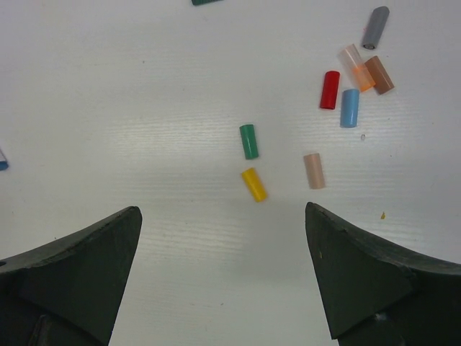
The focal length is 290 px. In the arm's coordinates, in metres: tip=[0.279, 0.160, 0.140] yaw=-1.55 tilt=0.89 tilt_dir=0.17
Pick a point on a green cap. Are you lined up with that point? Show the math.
Green cap: at (247, 130)
Where the gripper would land if lowered straight down: (249, 195)
Offset right in the picture ≈ 0.000 m
Offset up in the picture ≈ 0.059 m
Picture right, in the arm's axes = (cos(yaw), sin(yaw)) = (cos(-1.55), sin(-1.55)) = (0.021, -1.000)
Picture up, in the arm's axes = (-sin(yaw), cos(yaw)) = (1.000, 0.021)
Move = offset right * picture right + offset up * picture up = 0.000 * (0.021, -1.000) + 0.059 * (1.000, 0.021) = (0.059, 0.001) m
Goal = tip + move = (0.279, 0.160) + (0.059, 0.001) = (0.338, 0.161) m
Distance to move = sqrt(0.059^2 + 0.001^2) = 0.059 m
Lined up (within 0.02 m)? 0.059 >= 0.02, so no
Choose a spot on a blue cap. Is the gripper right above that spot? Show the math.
Blue cap: at (349, 106)
Where the gripper would land if lowered straight down: (249, 195)
Offset right in the picture ≈ 0.087 m
Offset up in the picture ≈ 0.075 m
Picture right, in the arm's axes = (cos(yaw), sin(yaw)) = (cos(-1.55), sin(-1.55)) = (0.021, -1.000)
Picture up, in the arm's axes = (-sin(yaw), cos(yaw)) = (1.000, 0.021)
Move = offset right * picture right + offset up * picture up = 0.087 * (0.021, -1.000) + 0.075 * (1.000, 0.021) = (0.077, -0.085) m
Goal = tip + move = (0.279, 0.160) + (0.077, -0.085) = (0.356, 0.075) m
Distance to move = sqrt(0.077^2 + (-0.085)^2) = 0.115 m
Lined up (within 0.02 m)? 0.115 >= 0.02, so no
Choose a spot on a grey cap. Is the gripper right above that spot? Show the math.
Grey cap: at (379, 16)
Where the gripper would land if lowered straight down: (249, 195)
Offset right in the picture ≈ 0.110 m
Offset up in the picture ≈ 0.145 m
Picture right, in the arm's axes = (cos(yaw), sin(yaw)) = (cos(-1.55), sin(-1.55)) = (0.021, -1.000)
Picture up, in the arm's axes = (-sin(yaw), cos(yaw)) = (1.000, 0.021)
Move = offset right * picture right + offset up * picture up = 0.110 * (0.021, -1.000) + 0.145 * (1.000, 0.021) = (0.147, -0.107) m
Goal = tip + move = (0.279, 0.160) + (0.147, -0.107) = (0.426, 0.053) m
Distance to move = sqrt(0.147^2 + (-0.107)^2) = 0.182 m
Lined up (within 0.02 m)? 0.182 >= 0.02, so no
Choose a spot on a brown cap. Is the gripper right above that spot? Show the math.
Brown cap: at (385, 84)
Where the gripper would land if lowered straight down: (249, 195)
Offset right in the picture ≈ 0.114 m
Offset up in the picture ≈ 0.091 m
Picture right, in the arm's axes = (cos(yaw), sin(yaw)) = (cos(-1.55), sin(-1.55)) = (0.021, -1.000)
Picture up, in the arm's axes = (-sin(yaw), cos(yaw)) = (1.000, 0.021)
Move = offset right * picture right + offset up * picture up = 0.114 * (0.021, -1.000) + 0.091 * (1.000, 0.021) = (0.093, -0.112) m
Goal = tip + move = (0.279, 0.160) + (0.093, -0.112) = (0.372, 0.048) m
Distance to move = sqrt(0.093^2 + (-0.112)^2) = 0.146 m
Lined up (within 0.02 m)? 0.146 >= 0.02, so no
